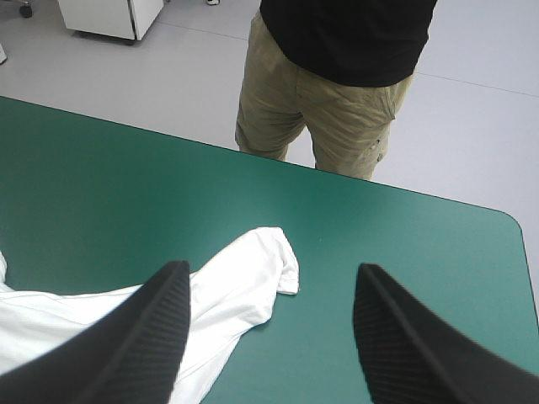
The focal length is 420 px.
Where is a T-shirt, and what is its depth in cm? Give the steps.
Location: (352, 42)
Edge pixels: (277, 43), (424, 43)
Size in the image = 424 - 277 = 147 px
Actual size ~ 24.8 cm
Depth = focal length * actual size / size in the image = 420 * 24.8 / 147 = 70.9 cm
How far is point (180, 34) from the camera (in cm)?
245.8
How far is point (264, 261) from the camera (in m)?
0.56
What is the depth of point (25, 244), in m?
0.58
